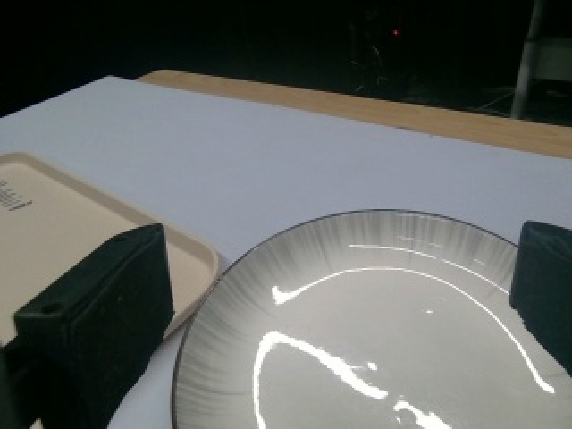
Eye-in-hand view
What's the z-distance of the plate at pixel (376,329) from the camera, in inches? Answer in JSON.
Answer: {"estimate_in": 8.1}
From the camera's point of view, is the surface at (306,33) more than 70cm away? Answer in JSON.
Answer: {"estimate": true}
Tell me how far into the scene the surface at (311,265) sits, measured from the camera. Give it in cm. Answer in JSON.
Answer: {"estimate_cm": 23.5}
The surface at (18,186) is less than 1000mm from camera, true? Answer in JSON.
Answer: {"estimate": true}
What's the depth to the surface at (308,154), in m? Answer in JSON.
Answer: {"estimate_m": 0.367}
